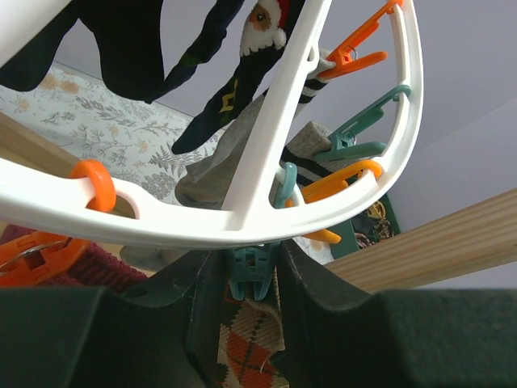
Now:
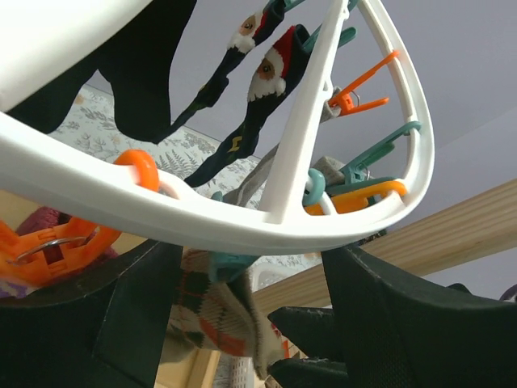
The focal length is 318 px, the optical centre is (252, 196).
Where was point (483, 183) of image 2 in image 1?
[499, 168]
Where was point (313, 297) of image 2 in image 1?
hidden
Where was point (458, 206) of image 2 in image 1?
[489, 202]
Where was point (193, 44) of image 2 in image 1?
[192, 26]
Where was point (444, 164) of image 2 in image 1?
[457, 148]
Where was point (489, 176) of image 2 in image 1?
[505, 161]
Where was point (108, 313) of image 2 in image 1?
on the gripper
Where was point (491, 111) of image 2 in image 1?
[509, 92]
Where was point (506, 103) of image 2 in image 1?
out of view
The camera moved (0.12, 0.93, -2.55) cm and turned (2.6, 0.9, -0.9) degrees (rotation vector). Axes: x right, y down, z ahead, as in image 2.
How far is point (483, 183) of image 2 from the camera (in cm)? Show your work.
In image 1: (499, 168)
Lens distortion: small
Corrected for the turn = (499, 168) rotated by (-2.6, -0.9, 0.9) degrees = (491, 187)
Disparity in x = 491 - 483 = 8 px, too small to triangulate
Depth by eye: about 79.2 cm
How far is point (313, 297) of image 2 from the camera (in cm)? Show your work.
In image 1: hidden, so can't triangulate
Depth by eye: about 33.9 cm
